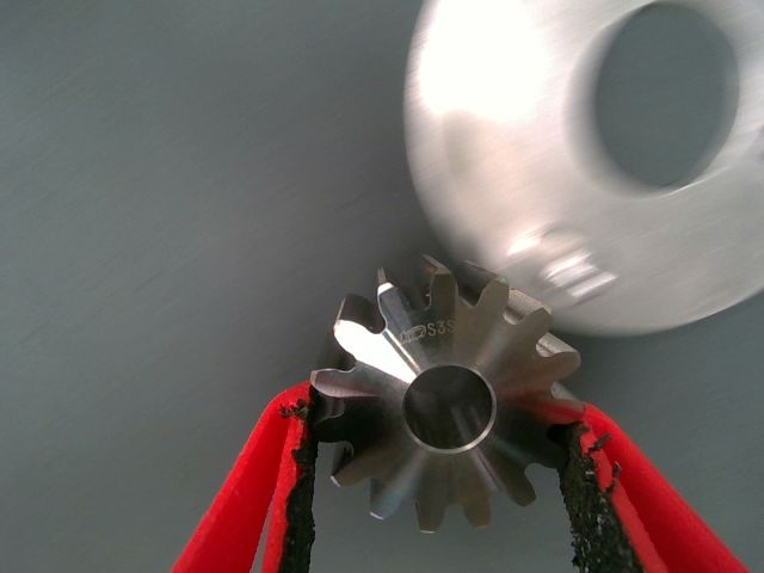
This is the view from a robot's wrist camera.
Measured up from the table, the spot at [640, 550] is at 3.6 inches.
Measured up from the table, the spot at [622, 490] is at 3.3 inches.
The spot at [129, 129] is 0.0 inches above the table.
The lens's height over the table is 5.5 inches.
